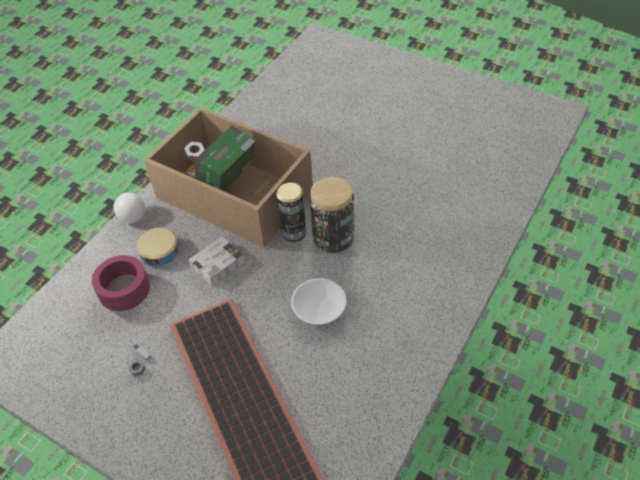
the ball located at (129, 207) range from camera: 145 cm
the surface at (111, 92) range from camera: 294 cm
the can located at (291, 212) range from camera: 137 cm
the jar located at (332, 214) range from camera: 132 cm
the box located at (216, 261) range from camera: 139 cm
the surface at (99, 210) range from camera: 249 cm
